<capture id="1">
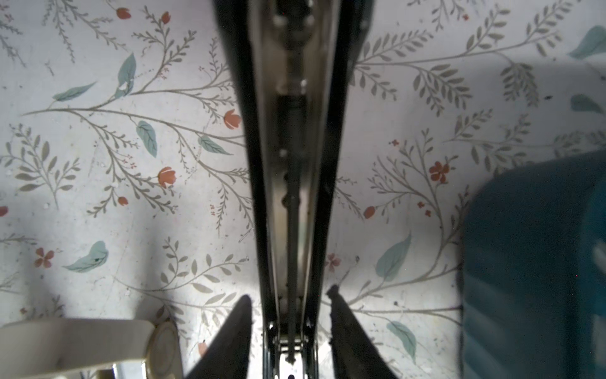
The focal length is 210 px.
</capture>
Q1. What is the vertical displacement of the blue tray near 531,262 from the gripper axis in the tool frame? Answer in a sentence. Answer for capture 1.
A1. Shift 0.021 m up to line up.

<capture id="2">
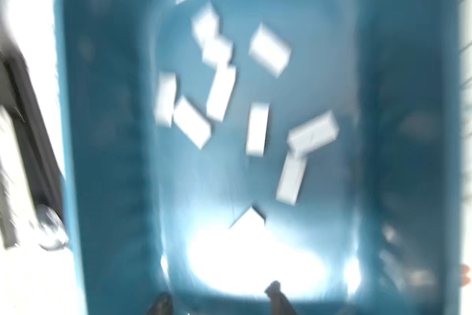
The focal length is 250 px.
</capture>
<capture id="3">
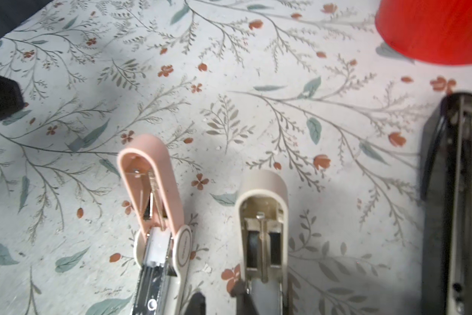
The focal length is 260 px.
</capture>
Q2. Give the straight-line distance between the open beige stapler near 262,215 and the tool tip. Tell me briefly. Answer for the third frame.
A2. Something like 0.037 m.

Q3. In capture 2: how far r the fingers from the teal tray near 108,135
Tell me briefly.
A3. 0.106 m, roughly.

